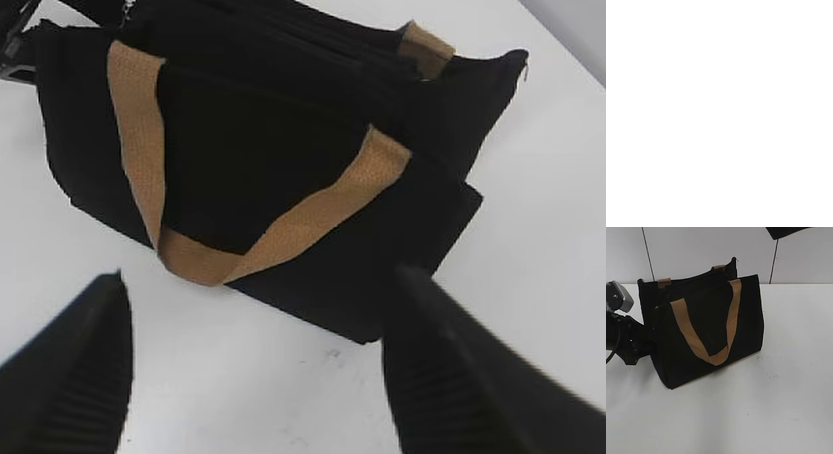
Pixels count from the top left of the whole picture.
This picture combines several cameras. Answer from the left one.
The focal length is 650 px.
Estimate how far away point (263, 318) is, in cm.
44.6
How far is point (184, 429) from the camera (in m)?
0.42
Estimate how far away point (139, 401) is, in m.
0.42
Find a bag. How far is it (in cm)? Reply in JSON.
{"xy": [279, 159], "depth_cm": 33.1}
